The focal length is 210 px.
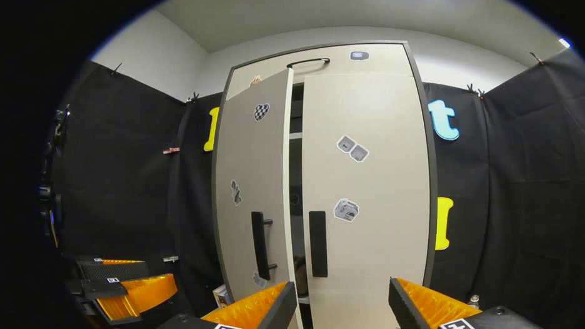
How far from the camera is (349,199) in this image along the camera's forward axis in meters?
0.36

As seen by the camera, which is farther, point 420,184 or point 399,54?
point 399,54

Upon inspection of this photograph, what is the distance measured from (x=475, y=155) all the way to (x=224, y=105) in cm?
120.6

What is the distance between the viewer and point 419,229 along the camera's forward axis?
0.30 metres

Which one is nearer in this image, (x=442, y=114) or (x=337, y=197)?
(x=337, y=197)

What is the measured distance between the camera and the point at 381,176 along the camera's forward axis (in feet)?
1.13

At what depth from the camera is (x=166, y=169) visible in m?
1.12

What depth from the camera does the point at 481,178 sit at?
721 millimetres

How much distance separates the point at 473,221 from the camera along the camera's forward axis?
27.35 inches

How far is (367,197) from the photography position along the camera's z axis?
1.135ft

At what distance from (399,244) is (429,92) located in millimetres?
1092

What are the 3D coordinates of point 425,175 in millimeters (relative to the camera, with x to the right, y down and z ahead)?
(251, 16, 318)

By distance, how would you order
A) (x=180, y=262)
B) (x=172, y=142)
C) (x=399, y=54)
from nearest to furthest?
(x=399, y=54)
(x=180, y=262)
(x=172, y=142)

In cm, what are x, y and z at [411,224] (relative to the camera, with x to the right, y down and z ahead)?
(22.0, 12.3, 30.7)

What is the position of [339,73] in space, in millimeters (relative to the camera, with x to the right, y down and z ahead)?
(99, -259, 439)

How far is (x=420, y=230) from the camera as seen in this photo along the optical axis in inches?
11.75

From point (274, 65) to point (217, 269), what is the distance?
3.746ft

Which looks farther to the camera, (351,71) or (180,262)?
(180,262)

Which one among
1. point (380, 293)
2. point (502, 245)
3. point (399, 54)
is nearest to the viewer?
point (380, 293)

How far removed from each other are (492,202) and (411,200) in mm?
910

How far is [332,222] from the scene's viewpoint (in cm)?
35.7

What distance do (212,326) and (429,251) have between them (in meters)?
0.39

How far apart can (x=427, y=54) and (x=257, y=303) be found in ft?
5.56
